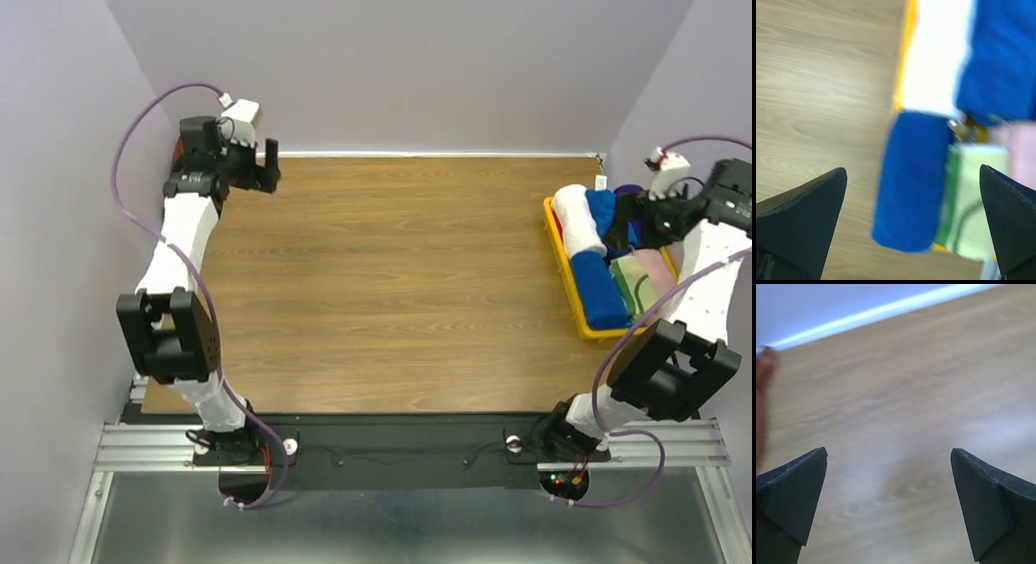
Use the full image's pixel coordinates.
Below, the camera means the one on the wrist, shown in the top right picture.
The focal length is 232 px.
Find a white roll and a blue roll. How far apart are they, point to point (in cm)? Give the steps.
White roll: at (937, 58), depth ≈ 25.5 cm
Blue roll: at (913, 181), depth ≈ 26.6 cm
Gap in the image plane ≈ 14.0 cm
Depth gap = 26.6 − 25.5 = 1.1 cm
Straight-line distance = √(gap in the image plane² + depth gap²) = √(14.0² + 1.1²) = 14.0 cm
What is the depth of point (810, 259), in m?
0.10
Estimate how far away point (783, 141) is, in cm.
38.2
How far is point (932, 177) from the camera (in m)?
0.27
